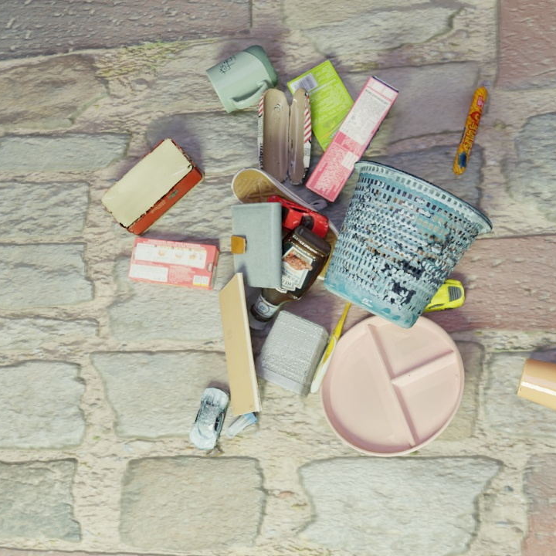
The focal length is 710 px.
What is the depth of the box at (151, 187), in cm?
123.7
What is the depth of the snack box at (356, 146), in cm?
116.1
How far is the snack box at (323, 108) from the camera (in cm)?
122.0
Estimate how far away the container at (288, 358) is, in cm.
113.1
